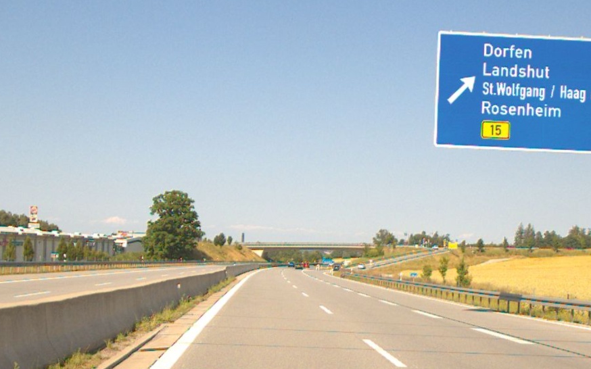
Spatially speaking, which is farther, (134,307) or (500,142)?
(500,142)

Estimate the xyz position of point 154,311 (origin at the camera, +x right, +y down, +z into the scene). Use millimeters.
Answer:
(-3463, 2968, 26643)

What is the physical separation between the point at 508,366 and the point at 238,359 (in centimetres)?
428

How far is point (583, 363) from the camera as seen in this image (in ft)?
59.9

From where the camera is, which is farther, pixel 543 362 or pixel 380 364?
pixel 543 362

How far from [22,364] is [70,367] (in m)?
1.87

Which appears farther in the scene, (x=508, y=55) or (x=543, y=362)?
(x=508, y=55)

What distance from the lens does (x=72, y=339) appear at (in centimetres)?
1595

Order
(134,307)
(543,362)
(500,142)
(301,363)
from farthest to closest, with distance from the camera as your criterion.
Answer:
(500,142)
(134,307)
(543,362)
(301,363)

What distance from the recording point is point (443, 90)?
39927 mm

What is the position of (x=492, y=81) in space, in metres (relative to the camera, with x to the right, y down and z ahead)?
(7.17, -3.55, 39.95)

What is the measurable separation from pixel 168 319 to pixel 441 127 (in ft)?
55.7

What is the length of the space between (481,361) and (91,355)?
638 cm

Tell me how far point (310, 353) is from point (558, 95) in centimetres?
2424

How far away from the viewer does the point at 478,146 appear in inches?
1568

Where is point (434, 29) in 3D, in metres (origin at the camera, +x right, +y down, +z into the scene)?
(5.00, -5.33, 39.78)

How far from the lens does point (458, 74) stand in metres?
39.9

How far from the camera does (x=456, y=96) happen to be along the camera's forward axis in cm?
3988

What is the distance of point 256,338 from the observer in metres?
21.5

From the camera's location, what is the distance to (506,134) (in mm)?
39896

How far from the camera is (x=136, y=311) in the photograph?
24085mm

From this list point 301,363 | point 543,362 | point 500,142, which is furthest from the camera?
point 500,142

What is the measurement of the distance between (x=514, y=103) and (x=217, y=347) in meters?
23.3
